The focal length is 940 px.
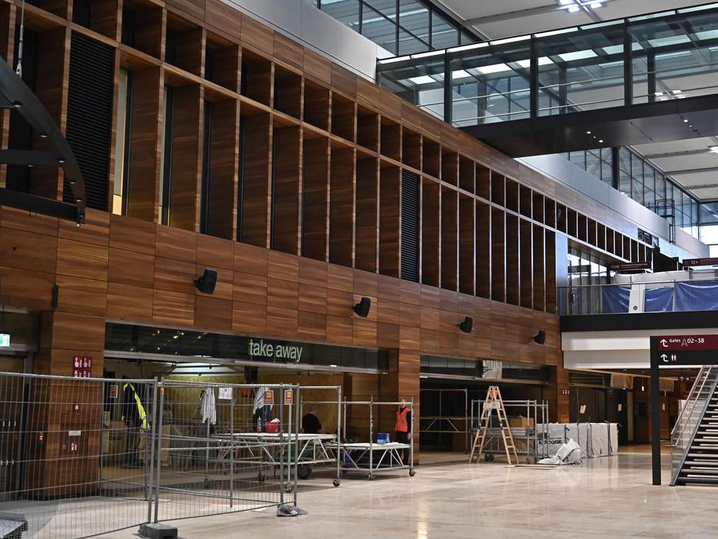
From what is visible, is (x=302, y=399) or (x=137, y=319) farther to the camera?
(x=302, y=399)

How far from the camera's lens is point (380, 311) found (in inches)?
942

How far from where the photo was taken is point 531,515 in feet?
46.7

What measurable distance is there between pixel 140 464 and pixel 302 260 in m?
8.71

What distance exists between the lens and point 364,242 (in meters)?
24.0

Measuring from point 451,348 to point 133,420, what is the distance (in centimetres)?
1467

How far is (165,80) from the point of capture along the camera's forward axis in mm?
18621

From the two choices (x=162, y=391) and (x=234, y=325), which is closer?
(x=162, y=391)

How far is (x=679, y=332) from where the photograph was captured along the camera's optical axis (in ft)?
104

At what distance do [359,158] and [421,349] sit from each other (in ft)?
18.0

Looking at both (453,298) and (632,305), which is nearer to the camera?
(453,298)

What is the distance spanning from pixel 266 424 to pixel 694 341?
9492mm

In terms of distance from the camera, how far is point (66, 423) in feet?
48.4

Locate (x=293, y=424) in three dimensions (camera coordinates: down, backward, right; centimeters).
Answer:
(401, -2440, -169)

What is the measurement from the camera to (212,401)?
1622 centimetres

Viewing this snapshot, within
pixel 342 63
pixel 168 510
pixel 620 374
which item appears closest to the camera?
pixel 168 510

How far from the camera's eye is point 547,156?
35.0 metres

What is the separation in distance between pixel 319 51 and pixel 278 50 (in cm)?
255

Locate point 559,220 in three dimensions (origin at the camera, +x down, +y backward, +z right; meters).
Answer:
(-1.86, -35.45, 7.53)

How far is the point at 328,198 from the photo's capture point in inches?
875

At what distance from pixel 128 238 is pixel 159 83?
124 inches

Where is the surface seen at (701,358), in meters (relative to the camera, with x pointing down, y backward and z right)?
(1.95, -20.60, 7.48)

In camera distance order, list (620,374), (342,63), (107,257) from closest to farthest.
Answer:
(107,257)
(342,63)
(620,374)
